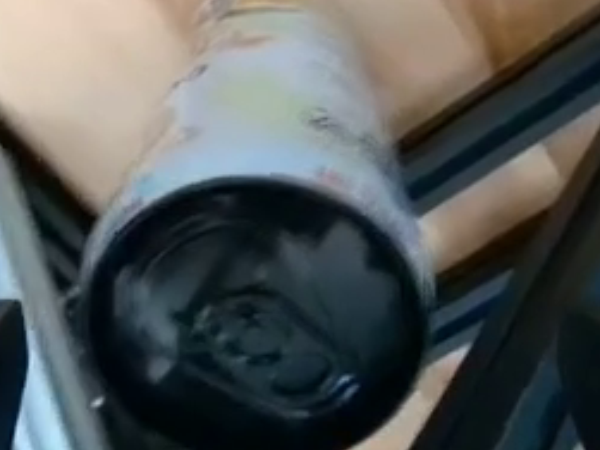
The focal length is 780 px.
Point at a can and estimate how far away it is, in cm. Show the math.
Pixel: (261, 219)
Edges: (139, 163), (429, 304)
Size in the image = √((429 - 139)² + (304 - 163)²) = 322 px
True size ≈ 5.0 cm
Depth = focal length × true size / size in the image = 780 × 5.0 / 322 = 12.1 cm
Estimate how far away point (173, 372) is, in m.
0.13
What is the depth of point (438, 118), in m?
0.26
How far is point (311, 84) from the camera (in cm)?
14.4
